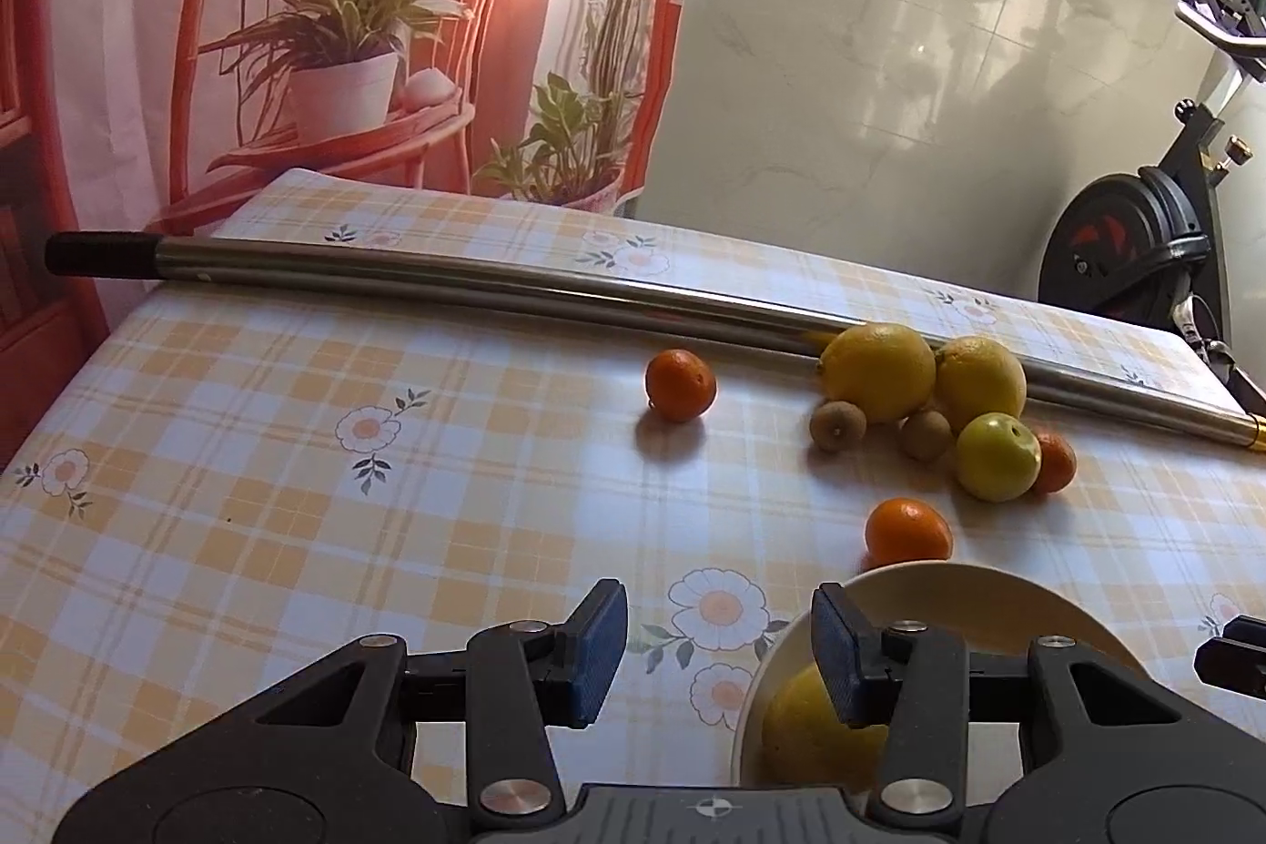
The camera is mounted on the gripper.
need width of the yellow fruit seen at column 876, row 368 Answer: 6.3 centimeters wide.
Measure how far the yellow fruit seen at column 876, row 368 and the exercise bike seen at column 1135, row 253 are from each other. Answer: Approximately 113.7 centimeters.
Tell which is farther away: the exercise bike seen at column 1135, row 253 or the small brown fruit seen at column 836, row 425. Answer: The farther one is the exercise bike.
